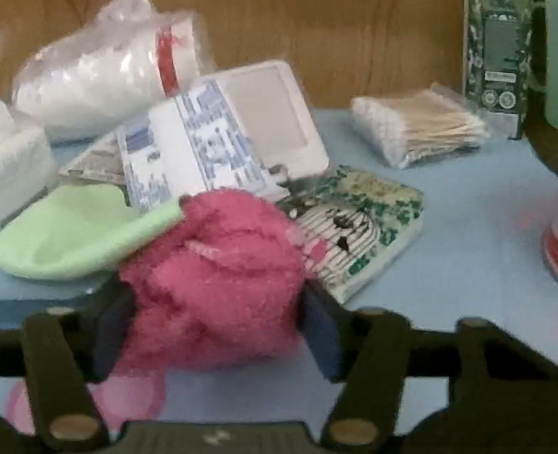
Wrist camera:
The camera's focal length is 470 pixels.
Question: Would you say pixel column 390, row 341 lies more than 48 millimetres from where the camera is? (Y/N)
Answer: Y

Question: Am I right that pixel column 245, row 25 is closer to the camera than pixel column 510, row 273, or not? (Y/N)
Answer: N

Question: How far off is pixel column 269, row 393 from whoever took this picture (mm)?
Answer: 155

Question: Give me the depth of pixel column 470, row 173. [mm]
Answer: 257

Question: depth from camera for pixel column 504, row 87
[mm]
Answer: 284

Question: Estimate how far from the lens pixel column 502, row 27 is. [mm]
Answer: 265

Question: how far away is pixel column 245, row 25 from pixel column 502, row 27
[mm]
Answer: 214

